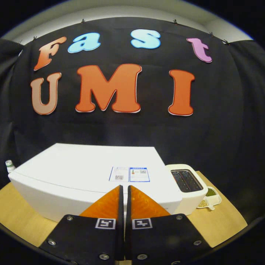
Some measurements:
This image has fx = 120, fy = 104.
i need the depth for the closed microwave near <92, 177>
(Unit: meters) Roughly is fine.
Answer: About 0.21 meters.
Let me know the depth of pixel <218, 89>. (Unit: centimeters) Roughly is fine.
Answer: It's about 55 centimeters away.
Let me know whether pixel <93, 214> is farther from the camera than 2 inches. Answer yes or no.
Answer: Yes.
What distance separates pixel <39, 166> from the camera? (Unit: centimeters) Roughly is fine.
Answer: Close to 22 centimeters.
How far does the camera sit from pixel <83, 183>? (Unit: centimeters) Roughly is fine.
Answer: 19 centimeters or so.
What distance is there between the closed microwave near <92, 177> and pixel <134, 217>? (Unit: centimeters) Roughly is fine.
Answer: That's roughly 17 centimeters.
